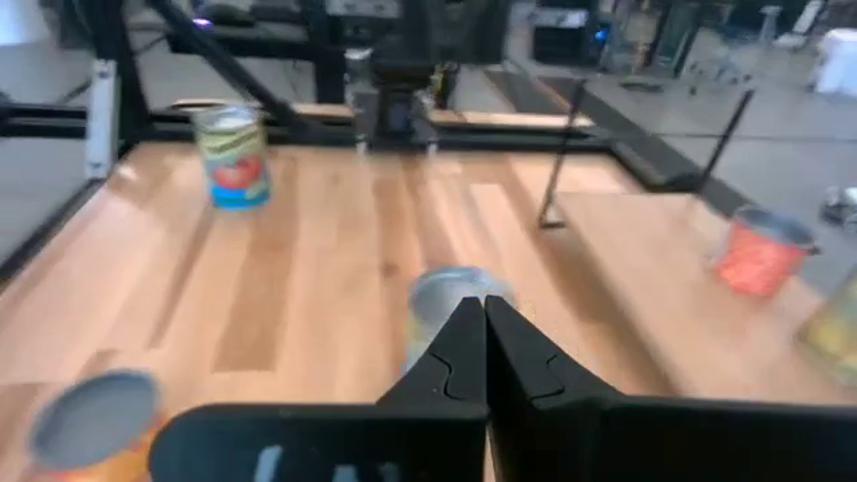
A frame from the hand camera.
Query: Is it true or false that the orange can at (769, 247) lies on the side of the tomato can at (230, 133) opposite the left?
Result: True
Query: From the camera's view, which side of the tomato can at (230, 133) should you push, right or left, to slide it away from the orange can at (769, 247)?
Result: Right
